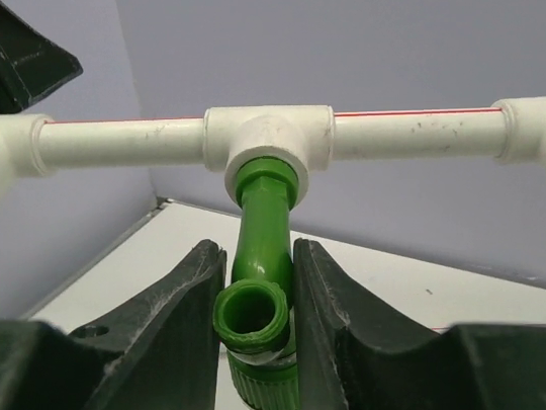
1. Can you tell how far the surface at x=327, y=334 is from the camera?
0.075 meters
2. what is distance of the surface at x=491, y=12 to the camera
0.520 meters
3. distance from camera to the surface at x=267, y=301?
0.125 meters
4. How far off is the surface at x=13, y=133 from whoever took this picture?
0.214 meters
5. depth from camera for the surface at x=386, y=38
0.586 meters
